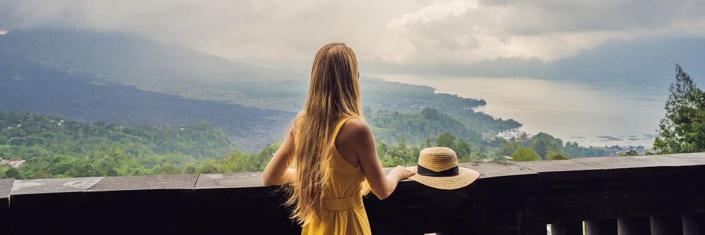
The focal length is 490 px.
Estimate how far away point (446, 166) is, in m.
1.914
